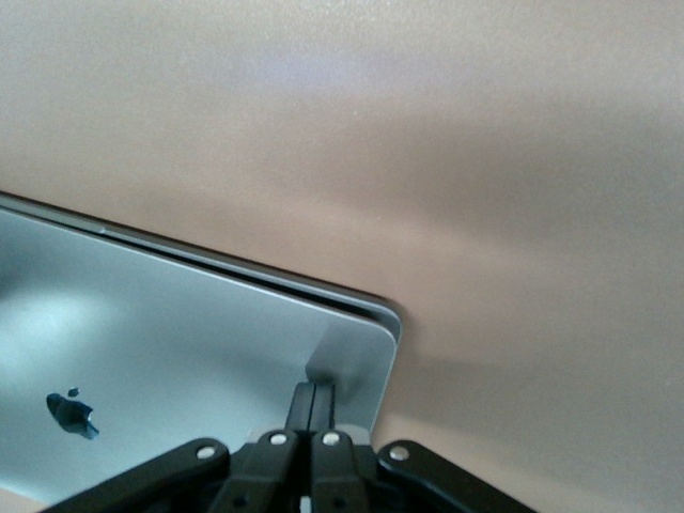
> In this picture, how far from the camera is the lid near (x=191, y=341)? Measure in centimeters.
around 17.7 centimeters
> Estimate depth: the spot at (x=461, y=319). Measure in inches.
around 6.2 inches
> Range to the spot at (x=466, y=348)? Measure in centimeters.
around 16.1 centimeters
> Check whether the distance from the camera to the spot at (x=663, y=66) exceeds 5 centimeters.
yep
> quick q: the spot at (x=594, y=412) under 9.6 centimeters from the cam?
nope
